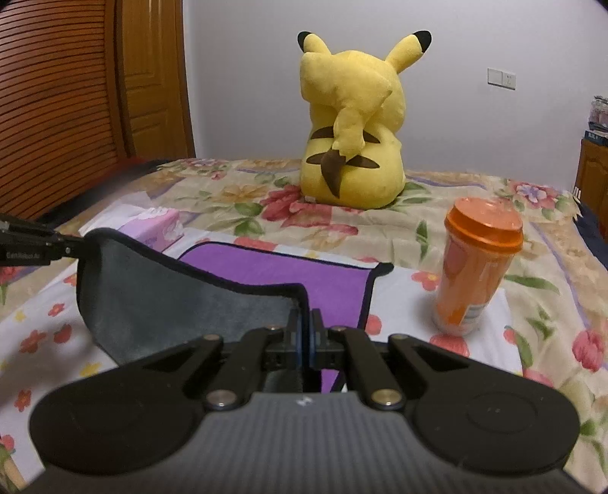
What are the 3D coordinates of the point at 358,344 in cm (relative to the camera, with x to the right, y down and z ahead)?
(1.6, 3.1, 8.6)

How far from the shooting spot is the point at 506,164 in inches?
49.52

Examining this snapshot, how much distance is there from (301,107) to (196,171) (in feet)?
3.088

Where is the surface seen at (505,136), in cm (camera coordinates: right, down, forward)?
(110.4, -63.0, 118.1)

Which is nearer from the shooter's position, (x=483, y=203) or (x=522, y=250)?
(x=483, y=203)

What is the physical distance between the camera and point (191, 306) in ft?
0.614

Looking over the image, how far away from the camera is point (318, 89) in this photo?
50.8 centimetres

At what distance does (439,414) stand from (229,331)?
0.496 ft

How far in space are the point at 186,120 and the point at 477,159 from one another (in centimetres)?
192.2

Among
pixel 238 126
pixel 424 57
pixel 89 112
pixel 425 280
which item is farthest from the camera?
pixel 238 126

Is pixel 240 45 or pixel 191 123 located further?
pixel 191 123

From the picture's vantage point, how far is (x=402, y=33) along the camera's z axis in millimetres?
1108

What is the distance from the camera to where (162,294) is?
196 millimetres

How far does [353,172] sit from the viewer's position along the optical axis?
0.560 m

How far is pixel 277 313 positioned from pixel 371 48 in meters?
1.589

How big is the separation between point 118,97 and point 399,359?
1.120 meters

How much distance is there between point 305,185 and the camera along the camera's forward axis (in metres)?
0.628

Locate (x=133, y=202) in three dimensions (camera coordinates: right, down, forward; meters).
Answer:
(-0.313, -0.085, 0.434)

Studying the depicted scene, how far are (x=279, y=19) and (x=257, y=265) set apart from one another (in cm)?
164.1

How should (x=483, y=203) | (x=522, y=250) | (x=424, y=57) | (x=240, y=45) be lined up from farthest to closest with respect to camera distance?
(x=240, y=45), (x=424, y=57), (x=522, y=250), (x=483, y=203)

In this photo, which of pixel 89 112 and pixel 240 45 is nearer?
pixel 89 112

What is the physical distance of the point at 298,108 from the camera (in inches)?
60.73

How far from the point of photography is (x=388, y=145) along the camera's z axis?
1.932ft
